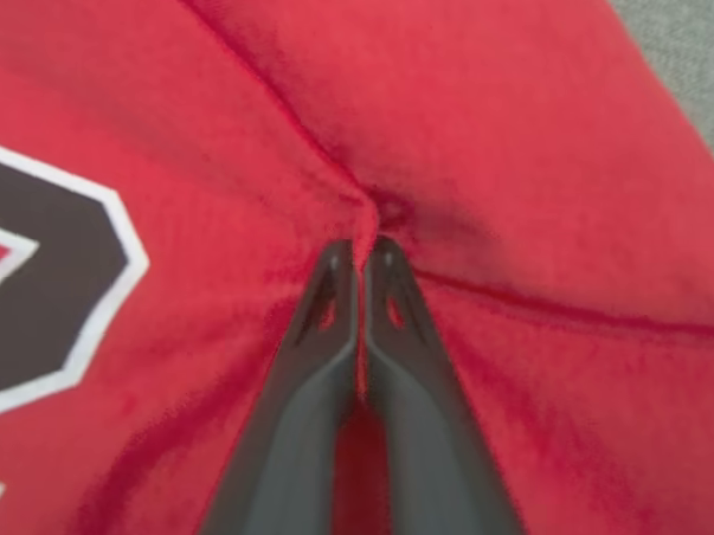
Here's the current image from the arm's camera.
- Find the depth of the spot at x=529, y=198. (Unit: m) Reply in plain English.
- The z-distance from the camera to the spot at x=529, y=198 is 0.099 m.
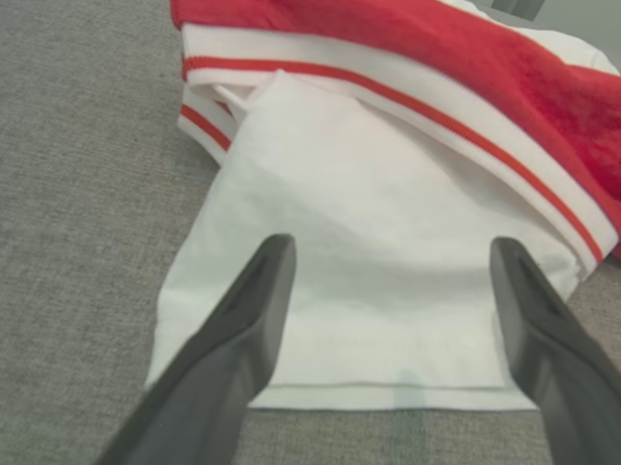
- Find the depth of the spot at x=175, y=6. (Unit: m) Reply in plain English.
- The z-distance from the camera to the spot at x=175, y=6 is 0.136 m.
